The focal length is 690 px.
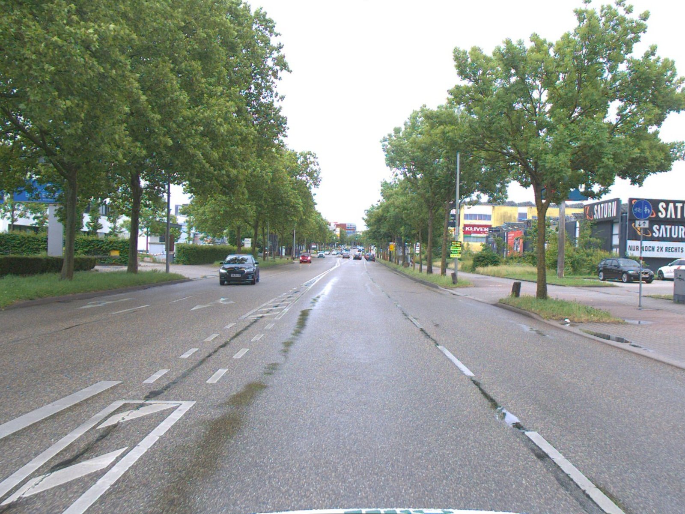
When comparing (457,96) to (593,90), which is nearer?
(593,90)

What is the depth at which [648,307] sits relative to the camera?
20.6 m

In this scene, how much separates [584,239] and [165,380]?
5005 cm

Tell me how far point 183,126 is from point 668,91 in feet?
52.5

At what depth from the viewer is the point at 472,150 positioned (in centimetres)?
1969

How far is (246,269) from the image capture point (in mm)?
34090

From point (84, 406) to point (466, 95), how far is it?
1539 centimetres

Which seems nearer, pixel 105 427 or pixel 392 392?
pixel 105 427

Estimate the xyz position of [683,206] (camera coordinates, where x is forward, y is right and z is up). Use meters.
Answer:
(56.71, 28.38, 3.97)

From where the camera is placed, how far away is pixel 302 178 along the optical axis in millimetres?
71833

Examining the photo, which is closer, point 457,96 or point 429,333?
point 429,333

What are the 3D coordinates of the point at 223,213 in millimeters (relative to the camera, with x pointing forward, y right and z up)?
(59226, -10143, 3552)

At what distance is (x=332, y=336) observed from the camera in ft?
42.3

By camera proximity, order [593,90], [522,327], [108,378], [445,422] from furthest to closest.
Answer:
[593,90], [522,327], [108,378], [445,422]

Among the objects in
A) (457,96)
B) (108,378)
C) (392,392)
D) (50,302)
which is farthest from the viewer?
(50,302)

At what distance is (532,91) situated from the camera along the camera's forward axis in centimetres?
1939

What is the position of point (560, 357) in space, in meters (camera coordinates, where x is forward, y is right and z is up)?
(10.72, 3.40, -1.50)

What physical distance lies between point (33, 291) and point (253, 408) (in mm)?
16734

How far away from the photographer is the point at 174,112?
2407 centimetres

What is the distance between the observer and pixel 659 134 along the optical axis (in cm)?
2040

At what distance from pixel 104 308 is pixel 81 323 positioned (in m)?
4.33

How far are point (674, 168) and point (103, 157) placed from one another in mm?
16323

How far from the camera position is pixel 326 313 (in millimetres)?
18019
